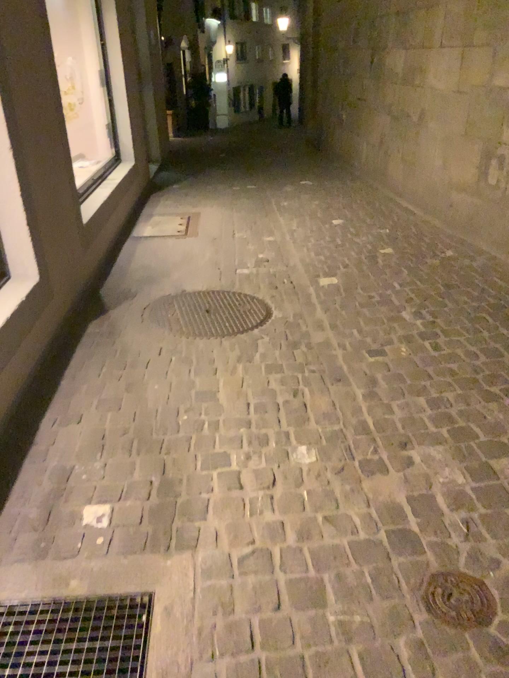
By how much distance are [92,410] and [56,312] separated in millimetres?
714

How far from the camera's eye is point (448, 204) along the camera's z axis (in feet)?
14.0

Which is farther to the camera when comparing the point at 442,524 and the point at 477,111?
the point at 477,111

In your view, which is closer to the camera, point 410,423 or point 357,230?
point 410,423

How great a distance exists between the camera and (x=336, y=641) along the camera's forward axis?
141 cm

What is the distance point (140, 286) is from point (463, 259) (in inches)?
84.9

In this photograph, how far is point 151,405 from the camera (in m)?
2.39

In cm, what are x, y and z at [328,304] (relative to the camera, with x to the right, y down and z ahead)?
(44, -16, 329)

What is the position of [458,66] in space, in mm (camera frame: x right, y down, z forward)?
(1472, -1905, 4023)

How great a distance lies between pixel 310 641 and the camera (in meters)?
1.41

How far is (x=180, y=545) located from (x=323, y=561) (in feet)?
1.42

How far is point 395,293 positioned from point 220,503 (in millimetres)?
1951

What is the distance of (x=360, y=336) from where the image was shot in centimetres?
289

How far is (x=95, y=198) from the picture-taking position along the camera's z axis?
169 inches

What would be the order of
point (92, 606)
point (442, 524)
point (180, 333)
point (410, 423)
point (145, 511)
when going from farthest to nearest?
point (180, 333) → point (410, 423) → point (145, 511) → point (442, 524) → point (92, 606)

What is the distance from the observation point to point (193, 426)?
7.40 feet

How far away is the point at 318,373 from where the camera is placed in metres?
2.59

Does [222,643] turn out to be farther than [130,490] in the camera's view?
No

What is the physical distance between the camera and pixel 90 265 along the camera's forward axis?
3.65 meters

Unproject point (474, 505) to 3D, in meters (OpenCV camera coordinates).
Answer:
(0.70, 0.56, 1.79)

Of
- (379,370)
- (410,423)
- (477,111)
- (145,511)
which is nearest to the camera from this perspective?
(145,511)

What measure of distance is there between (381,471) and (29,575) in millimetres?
1170

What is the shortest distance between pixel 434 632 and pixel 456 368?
53.3 inches
